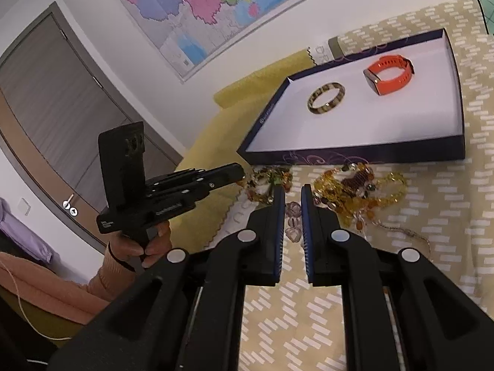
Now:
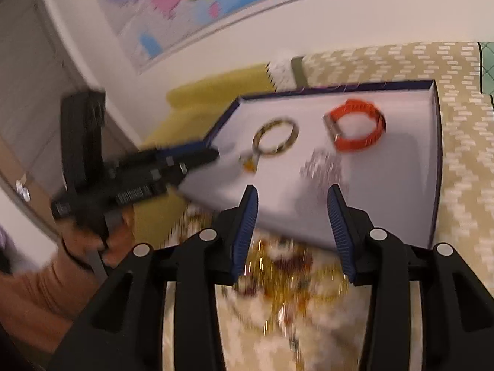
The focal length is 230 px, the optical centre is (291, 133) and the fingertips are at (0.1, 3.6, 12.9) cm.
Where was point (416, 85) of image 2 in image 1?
[431, 36]
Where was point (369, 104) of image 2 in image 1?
[397, 56]
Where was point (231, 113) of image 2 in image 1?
[284, 90]
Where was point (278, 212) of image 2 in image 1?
[338, 146]
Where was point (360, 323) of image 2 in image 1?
[425, 213]
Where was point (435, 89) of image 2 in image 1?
[446, 36]
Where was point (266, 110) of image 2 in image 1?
[314, 81]
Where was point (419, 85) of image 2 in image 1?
[434, 35]
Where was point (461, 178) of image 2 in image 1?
[479, 92]
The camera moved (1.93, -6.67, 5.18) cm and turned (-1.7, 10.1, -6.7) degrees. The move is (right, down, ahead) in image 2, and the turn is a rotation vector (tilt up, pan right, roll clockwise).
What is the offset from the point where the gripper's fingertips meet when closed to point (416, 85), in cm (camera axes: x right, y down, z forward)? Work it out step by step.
Match in image 1: (431, 36)
Lens distortion: too large to triangulate
Estimated depth ≈ 22.4 cm
Right of the camera ≈ 13.9 cm
Down from the camera ≈ -5.3 cm
Offset = (right, down, depth) - fingertips = (13.9, -5.3, 22.4) - (0.1, 3.6, 12.9) = (13.8, -8.9, 9.5) cm
If I closed now, would that point be between the fingertips? no
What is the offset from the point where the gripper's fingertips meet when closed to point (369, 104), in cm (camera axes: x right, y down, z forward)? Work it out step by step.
Match in image 1: (397, 56)
Lens distortion: too large to triangulate
Estimated depth ≈ 24.5 cm
Right of the camera ≈ 8.7 cm
Down from the camera ≈ -3.3 cm
Offset = (right, down, depth) - fingertips = (8.7, -3.3, 24.5) - (0.1, 3.6, 12.9) = (8.6, -6.9, 11.6) cm
If I closed now, would that point be between the fingertips? no
